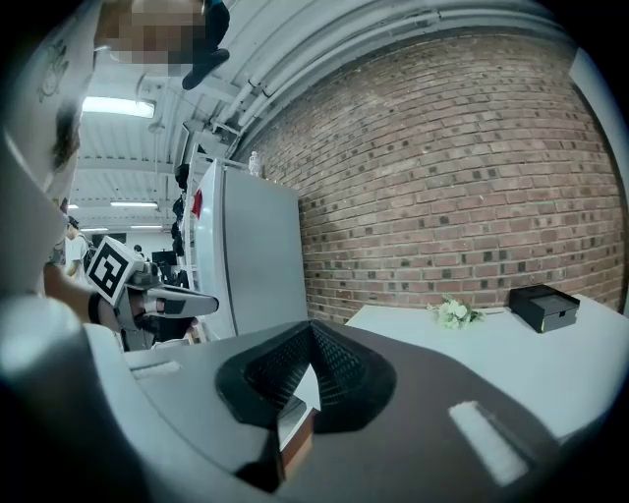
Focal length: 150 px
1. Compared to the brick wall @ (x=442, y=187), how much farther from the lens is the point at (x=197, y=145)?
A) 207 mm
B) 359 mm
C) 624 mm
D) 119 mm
B
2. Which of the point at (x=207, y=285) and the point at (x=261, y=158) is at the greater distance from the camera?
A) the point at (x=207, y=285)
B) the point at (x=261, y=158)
B
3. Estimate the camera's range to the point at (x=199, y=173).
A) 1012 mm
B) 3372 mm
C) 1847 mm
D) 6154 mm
A
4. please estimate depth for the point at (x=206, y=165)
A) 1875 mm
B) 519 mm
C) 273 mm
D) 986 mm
D
